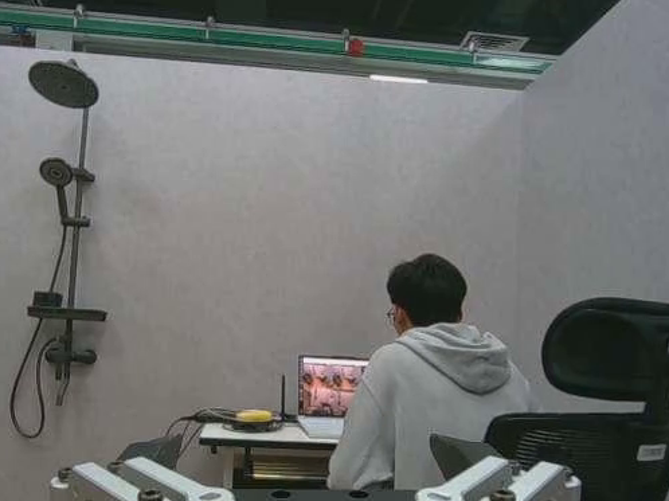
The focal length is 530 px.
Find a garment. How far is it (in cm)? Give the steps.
Location: (443, 379)
Edges: (330, 476), (504, 344)
Span in the image = √((504 − 330)² + (476 − 344)²) = 218 px
Real span ≈ 46.9 cm
Depth = focal length × real span ÷ span in the image = 530 × 46.9 ÷ 218 = 114.0 cm
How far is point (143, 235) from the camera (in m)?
2.047
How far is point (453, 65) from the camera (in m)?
3.691
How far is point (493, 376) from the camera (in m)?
1.101
